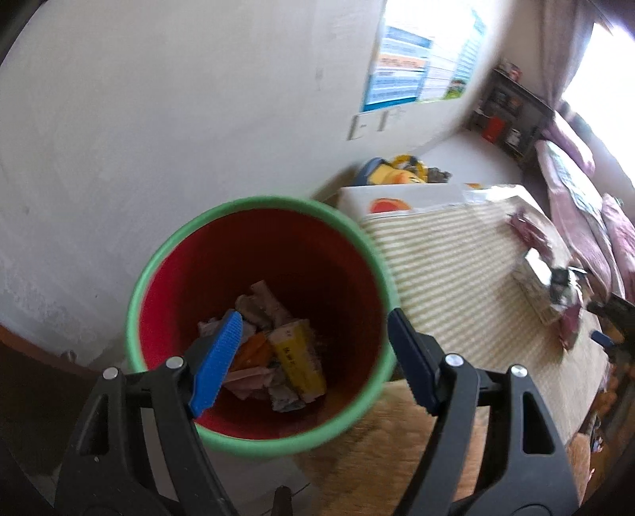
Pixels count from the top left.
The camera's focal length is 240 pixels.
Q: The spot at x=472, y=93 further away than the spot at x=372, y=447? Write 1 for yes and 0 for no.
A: 1
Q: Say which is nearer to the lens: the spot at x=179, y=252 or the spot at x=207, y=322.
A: the spot at x=179, y=252
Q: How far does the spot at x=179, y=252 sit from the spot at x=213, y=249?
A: ~4.5 cm
